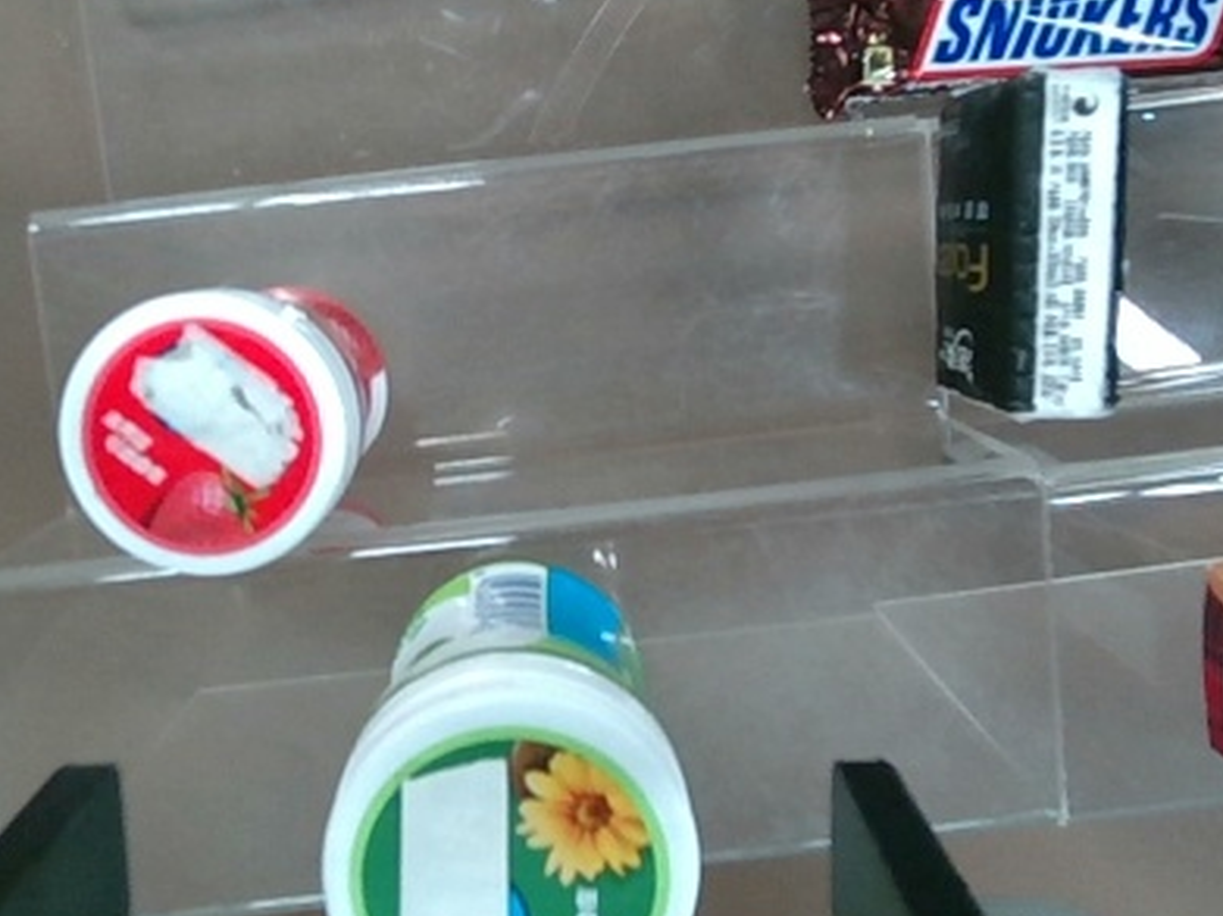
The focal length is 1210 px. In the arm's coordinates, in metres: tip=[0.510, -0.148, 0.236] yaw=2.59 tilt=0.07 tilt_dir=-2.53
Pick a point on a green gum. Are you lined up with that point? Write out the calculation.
Green gum: pixel (511, 855)
Where the gripper would land: (487, 736)
Error right in the picture: about 0.003 m
Error up in the picture: about -0.017 m
Picture right, in the arm's axes = (cos(yaw), sin(yaw)) = (cos(2.59), sin(2.59)) = (-0.852, 0.524)
Picture up, in the arm's axes = (-sin(yaw), cos(yaw)) = (-0.524, -0.852)
Move = error right * picture right + error up * picture up = 0.003 * (-0.852, 0.524) + (-0.017) * (-0.524, -0.852) = (0.006, 0.016) m
Target = tip + move = (0.510, -0.148) + (0.006, 0.016) = (0.516, -0.132) m
Length of the move = sqrt(0.006^2 + 0.016^2) = 0.017 m
Lined up (within 0.02 m)? 0.017 < 0.02, so yes
